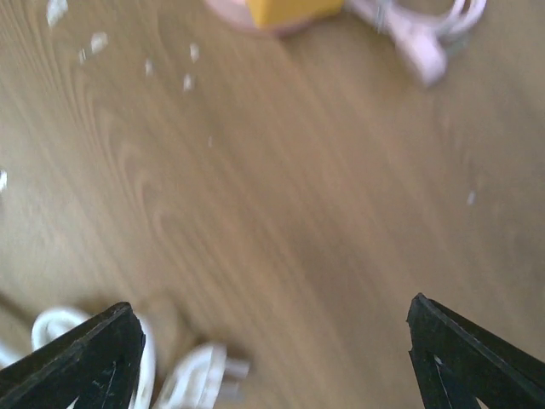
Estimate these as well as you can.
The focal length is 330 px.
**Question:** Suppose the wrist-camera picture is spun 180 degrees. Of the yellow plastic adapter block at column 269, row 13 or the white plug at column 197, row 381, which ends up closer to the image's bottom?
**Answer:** The yellow plastic adapter block.

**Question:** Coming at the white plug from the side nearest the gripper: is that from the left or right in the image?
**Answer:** Right.

